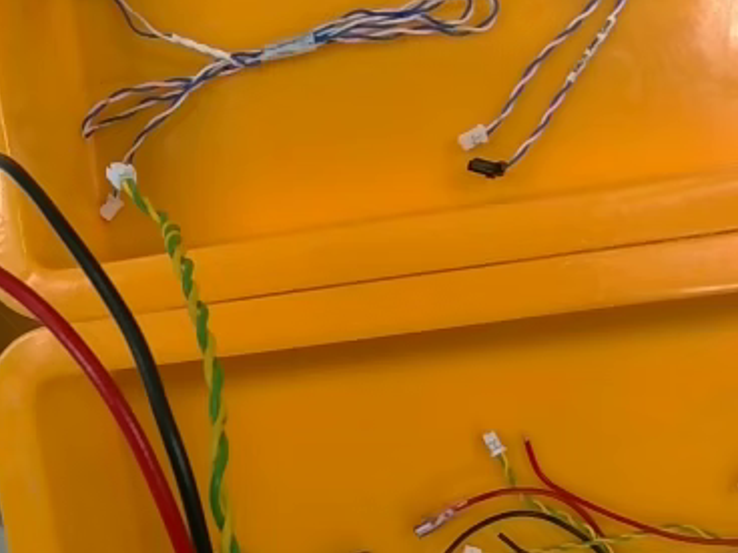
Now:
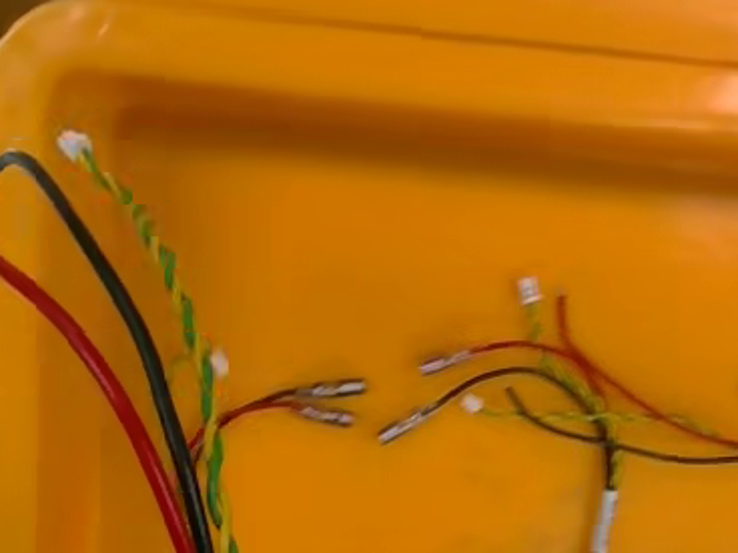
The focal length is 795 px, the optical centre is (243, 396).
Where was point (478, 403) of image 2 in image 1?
[477, 552]
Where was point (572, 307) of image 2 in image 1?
[538, 449]
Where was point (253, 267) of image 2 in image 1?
[249, 475]
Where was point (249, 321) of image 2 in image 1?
[257, 521]
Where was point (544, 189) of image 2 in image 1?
[481, 356]
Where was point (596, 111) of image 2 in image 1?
[464, 315]
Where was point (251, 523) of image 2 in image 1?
out of view
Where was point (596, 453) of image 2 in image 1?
out of view
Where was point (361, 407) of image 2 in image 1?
out of view
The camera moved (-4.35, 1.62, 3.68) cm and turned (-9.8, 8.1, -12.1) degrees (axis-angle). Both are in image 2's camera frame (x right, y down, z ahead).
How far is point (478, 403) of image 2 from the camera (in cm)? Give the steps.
Same point in image 1: (477, 552)
Lens distortion: small
Without the rotation = (477, 552) rotated by (9.8, -8.1, 12.1) degrees = (334, 444)
Shift in x = 334 - 478 = -144 px
Pixels from centre = 334 - 243 = 91 px
Depth = (focal length * move right - pixels from centre * move ahead) / shift = (795 * (-4.35) - 91 * 3.68) / (-144) = (-3458.25 - 334.88) / (-144) = -3793.13 / (-144) = 26.3 cm
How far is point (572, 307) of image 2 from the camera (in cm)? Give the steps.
Same point in image 1: (538, 449)
Lens distortion: small
Without the rotation = (538, 449) rotated by (9.8, -8.1, 12.1) degrees = (413, 361)
Shift in x = 413 - 572 = -159 px
Pixels from centre = 413 - 243 = 170 px
Depth = (focal length * move right - pixels from centre * move ahead) / shift = (795 * (-4.35) - 170 * 3.68) / (-159) = (-3458.25 - 625.6) / (-159) = -4083.85 / (-159) = 25.7 cm
